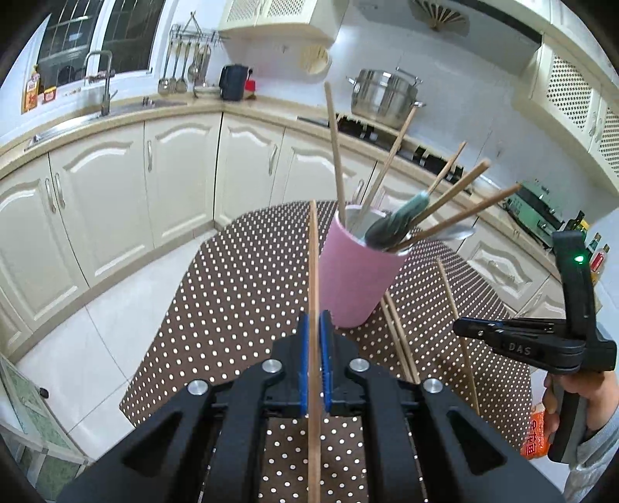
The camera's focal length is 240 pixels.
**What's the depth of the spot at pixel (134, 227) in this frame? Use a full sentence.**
The depth of the spot at pixel (134, 227) is 86.9 cm.

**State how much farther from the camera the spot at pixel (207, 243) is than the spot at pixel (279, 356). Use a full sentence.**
Subtracting the depth of the spot at pixel (279, 356) from that of the spot at pixel (207, 243) gives 21.4 cm.

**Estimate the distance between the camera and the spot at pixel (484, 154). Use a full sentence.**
The range from the camera to the spot at pixel (484, 154) is 92.2 cm.

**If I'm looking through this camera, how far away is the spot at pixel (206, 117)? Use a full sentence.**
From the viewpoint of this photo, the spot at pixel (206, 117) is 89.6 cm away.

